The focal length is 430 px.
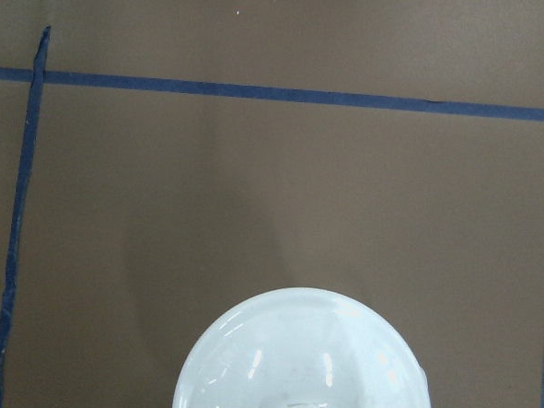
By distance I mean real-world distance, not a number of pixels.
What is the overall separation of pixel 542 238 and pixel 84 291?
13.51 inches

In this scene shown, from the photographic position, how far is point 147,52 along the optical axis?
0.330 metres

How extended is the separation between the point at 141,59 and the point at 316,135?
0.479 ft

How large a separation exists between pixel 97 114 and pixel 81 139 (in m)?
0.022

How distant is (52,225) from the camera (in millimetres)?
322

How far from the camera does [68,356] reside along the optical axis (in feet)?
1.030

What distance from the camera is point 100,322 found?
316mm

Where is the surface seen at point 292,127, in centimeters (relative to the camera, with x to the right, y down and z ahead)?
(1.5, -5.8, 32.5)

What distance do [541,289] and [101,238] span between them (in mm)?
329

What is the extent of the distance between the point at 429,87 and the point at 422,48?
0.103 feet

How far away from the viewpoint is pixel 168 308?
0.316 metres

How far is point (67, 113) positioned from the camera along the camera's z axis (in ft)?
1.075

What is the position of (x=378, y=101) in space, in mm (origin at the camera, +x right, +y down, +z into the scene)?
(81, -78, 325)

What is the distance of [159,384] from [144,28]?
0.880ft

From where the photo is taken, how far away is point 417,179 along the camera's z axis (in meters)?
0.321

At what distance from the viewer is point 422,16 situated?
0.331 metres

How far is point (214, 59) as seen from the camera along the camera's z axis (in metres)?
0.329

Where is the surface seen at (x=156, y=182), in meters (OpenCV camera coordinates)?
(-0.086, -0.016, 0.323)
